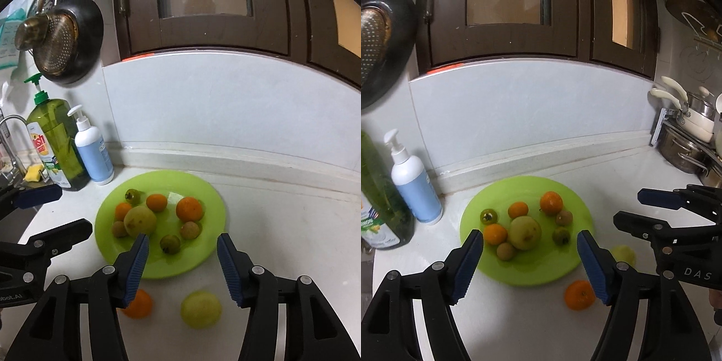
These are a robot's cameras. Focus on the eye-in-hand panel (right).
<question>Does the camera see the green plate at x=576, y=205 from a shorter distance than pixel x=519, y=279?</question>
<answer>no</answer>
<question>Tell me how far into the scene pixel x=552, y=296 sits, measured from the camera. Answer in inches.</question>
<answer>7.6 in</answer>
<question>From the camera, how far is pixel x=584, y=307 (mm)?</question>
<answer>163 mm</answer>
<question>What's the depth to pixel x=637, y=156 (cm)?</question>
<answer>49.6 cm</answer>
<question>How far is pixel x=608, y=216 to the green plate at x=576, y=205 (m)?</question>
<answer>0.070 m</answer>
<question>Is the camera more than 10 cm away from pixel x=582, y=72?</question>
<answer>yes</answer>
